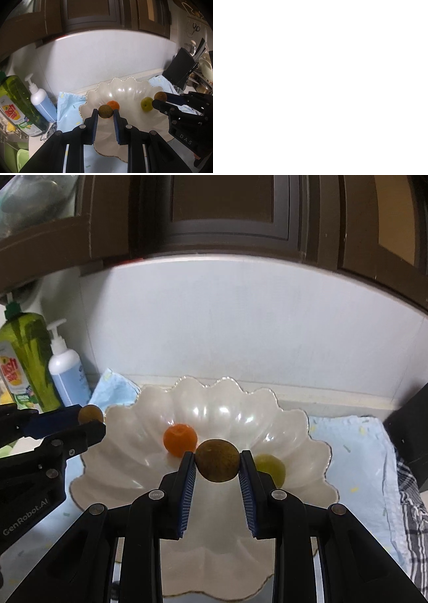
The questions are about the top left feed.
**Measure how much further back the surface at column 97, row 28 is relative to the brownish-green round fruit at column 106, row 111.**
Around 137 millimeters.

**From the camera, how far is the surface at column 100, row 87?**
Around 283 millimeters.

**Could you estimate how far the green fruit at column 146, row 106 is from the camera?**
Around 231 millimeters.

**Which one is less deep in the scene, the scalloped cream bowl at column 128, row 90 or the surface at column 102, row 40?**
The surface at column 102, row 40.

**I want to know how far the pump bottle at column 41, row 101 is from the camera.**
Around 176 millimeters.

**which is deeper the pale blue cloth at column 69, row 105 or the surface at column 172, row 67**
The surface at column 172, row 67.

